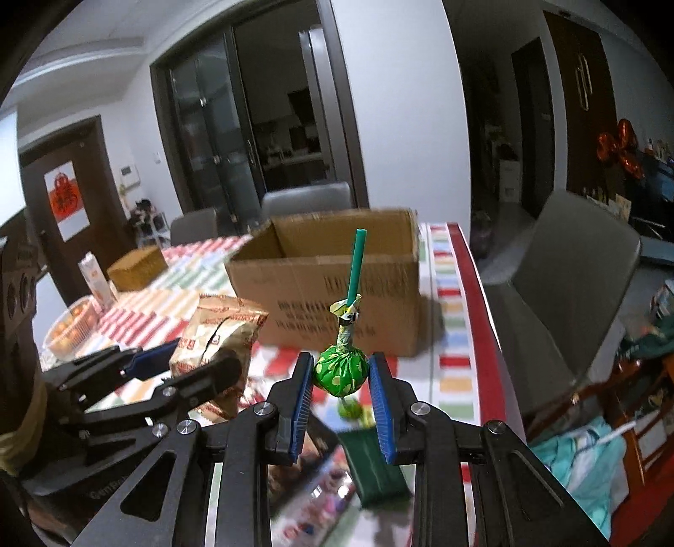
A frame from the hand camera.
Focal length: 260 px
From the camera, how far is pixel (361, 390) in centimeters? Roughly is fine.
29 centimeters.
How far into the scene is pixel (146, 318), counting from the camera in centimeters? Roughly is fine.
52 centimeters.
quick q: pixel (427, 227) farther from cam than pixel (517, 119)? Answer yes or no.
No.
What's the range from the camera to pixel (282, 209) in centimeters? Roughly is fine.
89 centimeters.
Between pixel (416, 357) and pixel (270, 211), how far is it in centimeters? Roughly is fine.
79 centimeters.
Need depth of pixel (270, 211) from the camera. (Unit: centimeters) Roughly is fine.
91 centimeters.
